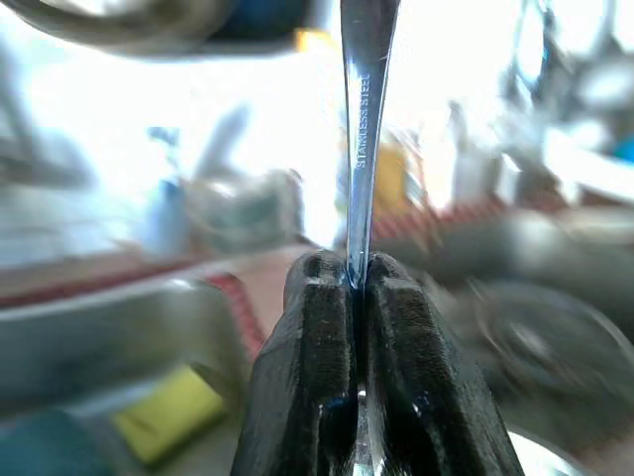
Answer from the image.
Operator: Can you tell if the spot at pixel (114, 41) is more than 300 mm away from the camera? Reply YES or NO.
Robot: YES.
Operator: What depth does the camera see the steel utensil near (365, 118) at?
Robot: Looks like 81 mm.
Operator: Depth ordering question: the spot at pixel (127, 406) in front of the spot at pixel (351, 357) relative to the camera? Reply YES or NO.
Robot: NO.
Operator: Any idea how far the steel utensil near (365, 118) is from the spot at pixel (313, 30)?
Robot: Somewhere around 412 mm.
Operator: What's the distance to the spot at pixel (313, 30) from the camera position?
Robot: I'd estimate 439 mm.
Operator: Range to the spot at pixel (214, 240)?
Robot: Roughly 423 mm.
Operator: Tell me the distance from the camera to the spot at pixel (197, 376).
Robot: I'd say 465 mm.
